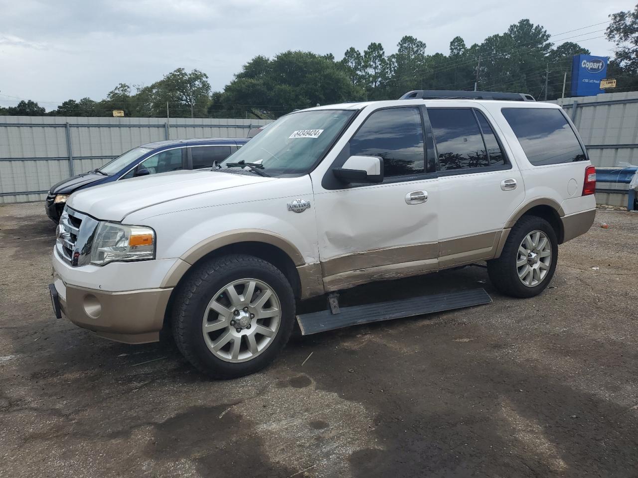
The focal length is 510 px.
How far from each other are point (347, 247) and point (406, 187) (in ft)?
2.41

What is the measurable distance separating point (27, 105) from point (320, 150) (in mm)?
65975

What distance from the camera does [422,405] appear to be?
3.26 m

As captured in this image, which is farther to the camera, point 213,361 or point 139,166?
point 139,166

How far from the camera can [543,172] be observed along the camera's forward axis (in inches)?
200

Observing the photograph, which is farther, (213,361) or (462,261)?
(462,261)

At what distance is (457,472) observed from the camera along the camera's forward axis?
261 cm

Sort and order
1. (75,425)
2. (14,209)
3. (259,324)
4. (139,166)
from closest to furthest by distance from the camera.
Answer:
(75,425)
(259,324)
(139,166)
(14,209)

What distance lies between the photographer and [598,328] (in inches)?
178

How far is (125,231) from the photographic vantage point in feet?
10.6

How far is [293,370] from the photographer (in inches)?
149

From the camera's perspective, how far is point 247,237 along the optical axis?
3518 mm

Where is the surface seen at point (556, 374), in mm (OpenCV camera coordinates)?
(1692, 966, 3664)

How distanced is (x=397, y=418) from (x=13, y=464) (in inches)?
83.7

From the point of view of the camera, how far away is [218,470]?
2643 millimetres

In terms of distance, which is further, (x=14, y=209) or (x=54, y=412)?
(x=14, y=209)

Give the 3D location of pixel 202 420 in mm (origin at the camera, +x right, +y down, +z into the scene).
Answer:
(-706, 1102, 3113)

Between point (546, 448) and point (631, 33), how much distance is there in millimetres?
73310

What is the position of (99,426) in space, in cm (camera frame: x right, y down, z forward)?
(-131, 113, 307)

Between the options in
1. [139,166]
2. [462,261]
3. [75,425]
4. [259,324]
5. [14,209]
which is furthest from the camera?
[14,209]

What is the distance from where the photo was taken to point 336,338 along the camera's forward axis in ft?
14.4

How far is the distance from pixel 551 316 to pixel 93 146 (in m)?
15.4

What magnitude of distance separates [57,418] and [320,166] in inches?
96.3
